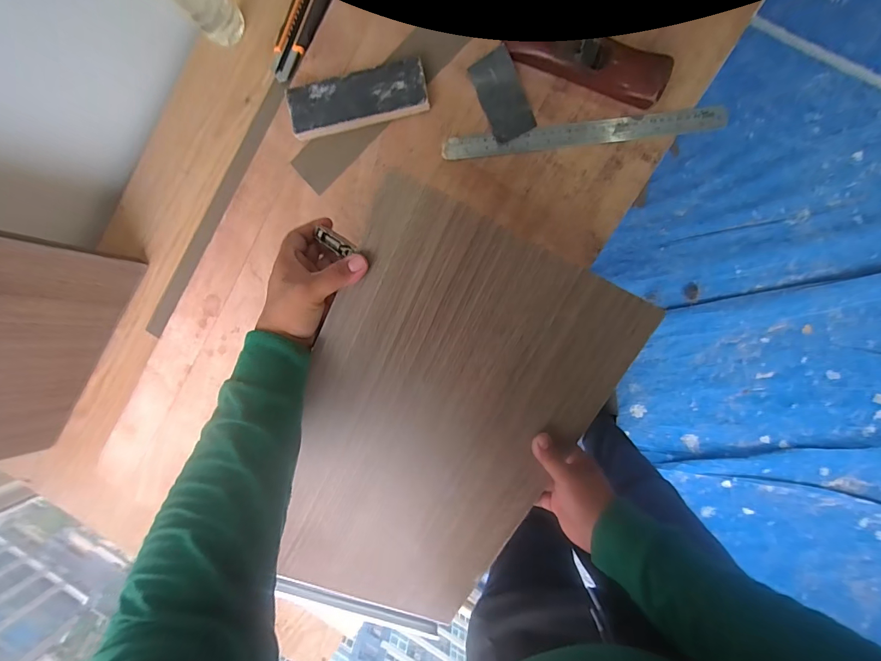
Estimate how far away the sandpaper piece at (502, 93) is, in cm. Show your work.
Endpoints: (485, 55), (518, 137)
True size ≈ 11.0 cm
Size in the image = √((518 - 485)² + (137 - 55)²) = 88 px
Focal length ≈ 400 px
Distance from the camera = focal length · true size / size in the image = 400 · 11.0 / 88 = 50.0 cm
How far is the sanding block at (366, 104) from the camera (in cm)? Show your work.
Endpoints: (290, 116), (426, 81)
True size ≈ 17.8 cm
Size in the image = √((426 - 290)² + (116 - 81)²) = 140 px
Distance from the camera = focal length · true size / size in the image = 400 · 17.8 / 140 = 50.9 cm
